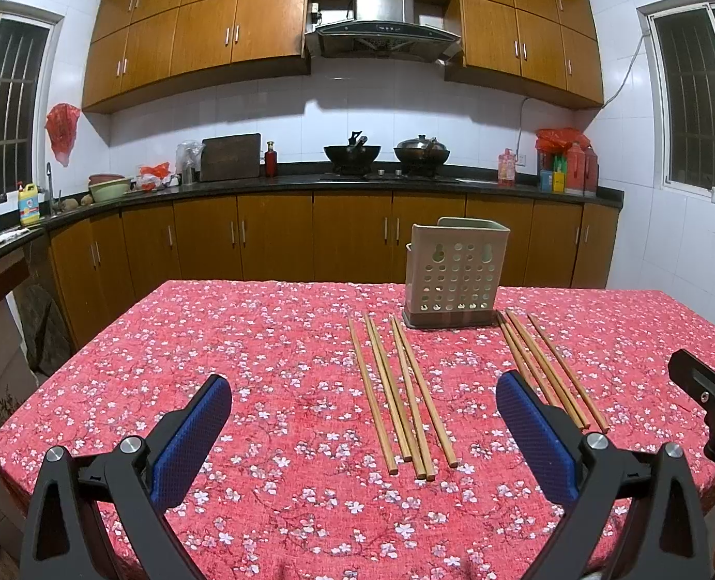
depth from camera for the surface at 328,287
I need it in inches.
~22.3 inches
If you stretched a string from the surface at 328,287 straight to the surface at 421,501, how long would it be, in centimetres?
~41.9 centimetres
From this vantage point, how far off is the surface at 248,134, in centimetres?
~180.8 centimetres
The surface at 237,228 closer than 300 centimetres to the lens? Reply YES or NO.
YES
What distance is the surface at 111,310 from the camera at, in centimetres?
~138.1 centimetres
